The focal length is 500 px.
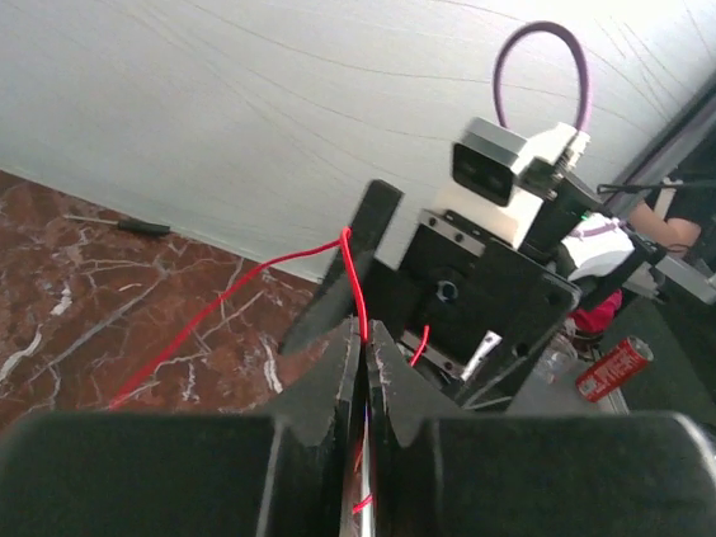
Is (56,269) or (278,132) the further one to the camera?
(278,132)

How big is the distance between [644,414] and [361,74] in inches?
27.65

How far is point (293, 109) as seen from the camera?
0.72 metres

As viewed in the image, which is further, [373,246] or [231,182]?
[231,182]

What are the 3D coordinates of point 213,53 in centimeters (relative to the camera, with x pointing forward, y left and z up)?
(66.8, 19.5, 29.0)

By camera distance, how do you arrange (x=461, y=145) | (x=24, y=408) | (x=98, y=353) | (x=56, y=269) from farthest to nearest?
1. (x=56, y=269)
2. (x=98, y=353)
3. (x=24, y=408)
4. (x=461, y=145)

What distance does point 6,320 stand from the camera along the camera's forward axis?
58.1 cm

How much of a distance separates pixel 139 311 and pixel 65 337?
0.09m

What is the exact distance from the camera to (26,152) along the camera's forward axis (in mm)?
784

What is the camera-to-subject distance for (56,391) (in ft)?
1.80

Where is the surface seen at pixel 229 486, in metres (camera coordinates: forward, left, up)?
(0.031, 0.008, -0.014)

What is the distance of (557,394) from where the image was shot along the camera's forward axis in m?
0.91

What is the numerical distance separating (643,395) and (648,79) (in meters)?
2.29

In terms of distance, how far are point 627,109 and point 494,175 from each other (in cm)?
56.4

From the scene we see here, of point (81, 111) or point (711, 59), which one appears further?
point (81, 111)

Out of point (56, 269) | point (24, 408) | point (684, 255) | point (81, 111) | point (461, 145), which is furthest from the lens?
point (684, 255)

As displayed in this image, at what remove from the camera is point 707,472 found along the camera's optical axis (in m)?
0.03

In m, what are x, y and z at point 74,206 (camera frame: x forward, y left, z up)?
(0.742, 0.424, 0.093)

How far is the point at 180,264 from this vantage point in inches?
29.62

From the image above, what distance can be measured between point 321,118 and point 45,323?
45.0cm

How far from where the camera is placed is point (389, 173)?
0.79 m

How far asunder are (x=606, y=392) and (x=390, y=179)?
56.4 centimetres

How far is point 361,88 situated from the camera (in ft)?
2.27
